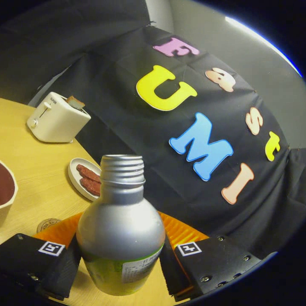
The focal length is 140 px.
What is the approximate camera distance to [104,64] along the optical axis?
2.251 feet

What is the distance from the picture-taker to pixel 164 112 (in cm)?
71.4

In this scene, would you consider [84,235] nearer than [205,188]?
Yes

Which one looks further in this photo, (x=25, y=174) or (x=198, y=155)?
(x=198, y=155)

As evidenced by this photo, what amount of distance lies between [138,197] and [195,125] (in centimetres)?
71.8

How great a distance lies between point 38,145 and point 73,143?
233mm

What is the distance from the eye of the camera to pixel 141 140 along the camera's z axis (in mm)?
702

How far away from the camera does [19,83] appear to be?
424 millimetres

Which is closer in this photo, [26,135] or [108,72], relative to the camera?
[26,135]

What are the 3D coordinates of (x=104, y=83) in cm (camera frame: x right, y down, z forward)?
(-25.4, -47.4, 68.7)

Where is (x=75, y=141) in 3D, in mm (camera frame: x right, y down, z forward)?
(-373, -70, 605)

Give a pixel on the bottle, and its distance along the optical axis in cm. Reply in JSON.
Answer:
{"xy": [120, 229], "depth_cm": 6.9}

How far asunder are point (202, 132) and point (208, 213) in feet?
1.792

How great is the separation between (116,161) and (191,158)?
68.2 cm

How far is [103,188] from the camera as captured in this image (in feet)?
0.270

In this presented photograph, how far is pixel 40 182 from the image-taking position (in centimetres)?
22.9

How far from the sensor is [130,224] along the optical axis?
0.240 feet

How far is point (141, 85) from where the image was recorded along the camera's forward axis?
27.63 inches
